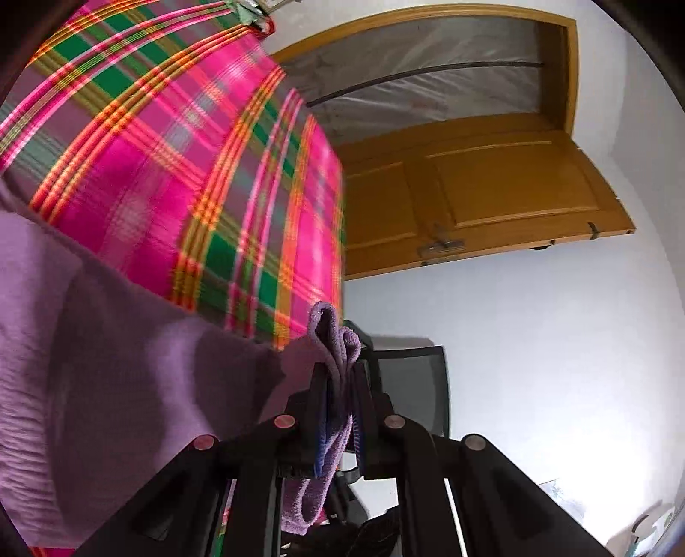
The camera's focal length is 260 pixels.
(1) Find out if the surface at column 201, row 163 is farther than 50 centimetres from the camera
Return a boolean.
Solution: False
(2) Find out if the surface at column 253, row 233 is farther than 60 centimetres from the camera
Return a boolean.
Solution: False
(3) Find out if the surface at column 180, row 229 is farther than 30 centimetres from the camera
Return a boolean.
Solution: False
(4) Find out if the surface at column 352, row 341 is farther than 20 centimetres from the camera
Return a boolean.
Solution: False
